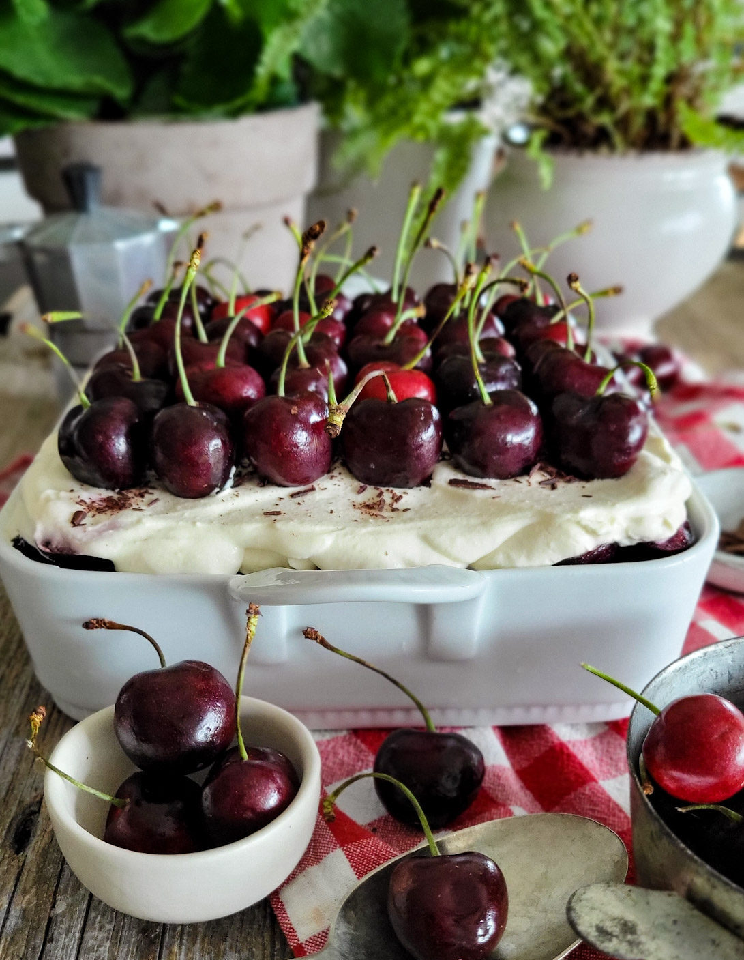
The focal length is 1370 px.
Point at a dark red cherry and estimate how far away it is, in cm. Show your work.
Position in the image: (176, 717)
Opposite edges: (116, 735), (234, 699)
Apparent size = sqrt((234 - 116)**2 + (735 - 699)**2) = 123 px
Actual size ~ 3.1 cm
Depth = focal length * actual size / apparent size = 1370 * 3.1 / 123 = 34.5 cm
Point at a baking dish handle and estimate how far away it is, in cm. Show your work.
Position in the image: (374, 585)
Opposite edges: (230, 591), (481, 606)
Apparent size = sqrt((481 - 230)**2 + (606 - 591)**2) = 251 px
Actual size ~ 6.7 cm
Depth = focal length * actual size / apparent size = 1370 * 6.7 / 251 = 36.6 cm
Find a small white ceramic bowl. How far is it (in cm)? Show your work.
Position in the image: (179, 872)
Opposite edges: (54, 830), (313, 825)
Apparent size = sqrt((313 - 54)**2 + (830 - 825)**2) = 259 px
Actual size ~ 6.3 cm
Depth = focal length * actual size / apparent size = 1370 * 6.3 / 259 = 33.3 cm
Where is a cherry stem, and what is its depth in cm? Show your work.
Position in the image: (179, 322)
Opposite edges: (186, 402), (198, 247)
Apparent size = sqrt((198 - 186)**2 + (402 - 247)**2) = 155 px
Actual size ~ 4.6 cm
Depth = focal length * actual size / apparent size = 1370 * 4.6 / 155 = 40.7 cm
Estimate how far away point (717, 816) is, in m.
0.329
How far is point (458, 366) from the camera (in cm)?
42.8
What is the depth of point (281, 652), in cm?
38.1
